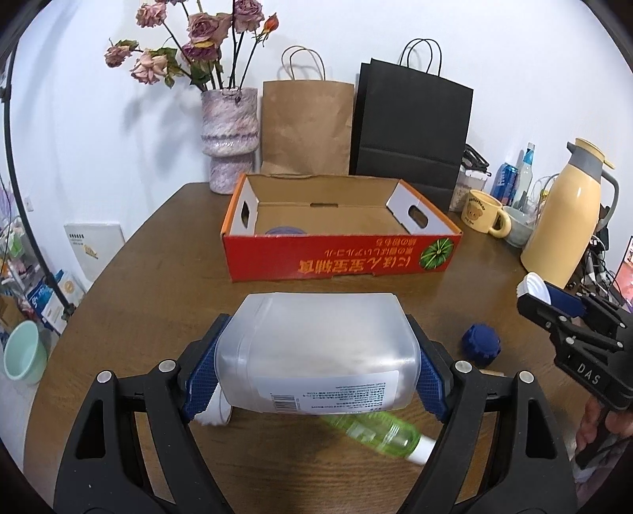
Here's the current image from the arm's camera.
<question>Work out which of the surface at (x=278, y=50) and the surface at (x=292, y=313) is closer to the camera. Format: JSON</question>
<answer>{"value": "surface at (x=292, y=313)"}</answer>
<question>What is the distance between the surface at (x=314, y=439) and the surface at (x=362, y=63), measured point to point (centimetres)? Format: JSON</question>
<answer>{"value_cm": 63.3}</answer>
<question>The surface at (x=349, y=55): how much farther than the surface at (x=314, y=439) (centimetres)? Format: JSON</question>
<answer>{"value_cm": 27.2}</answer>
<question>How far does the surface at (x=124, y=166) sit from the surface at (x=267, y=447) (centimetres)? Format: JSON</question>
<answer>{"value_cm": 79.6}</answer>
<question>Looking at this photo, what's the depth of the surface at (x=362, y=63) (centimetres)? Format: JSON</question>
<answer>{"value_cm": 41.6}</answer>
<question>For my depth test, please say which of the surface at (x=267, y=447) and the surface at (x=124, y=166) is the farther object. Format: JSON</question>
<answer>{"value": "surface at (x=124, y=166)"}</answer>
